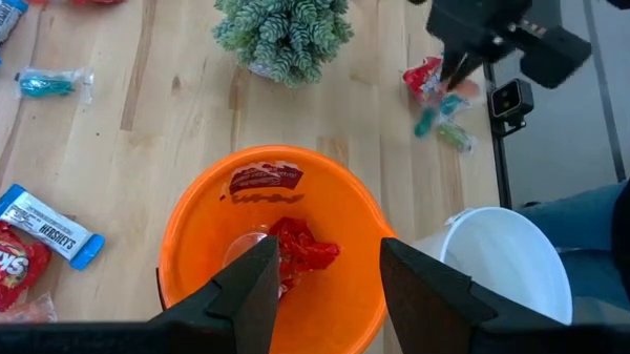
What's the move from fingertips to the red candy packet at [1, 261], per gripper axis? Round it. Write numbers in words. left: twenty-six centimetres; down: nine centimetres; forward: fourteen centimetres
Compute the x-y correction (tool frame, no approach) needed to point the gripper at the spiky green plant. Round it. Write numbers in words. left: two centimetres; up: nine centimetres
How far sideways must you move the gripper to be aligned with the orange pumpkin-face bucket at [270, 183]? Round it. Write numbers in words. left: four centimetres
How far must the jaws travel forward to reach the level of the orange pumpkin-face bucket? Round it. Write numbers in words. eighteen centimetres
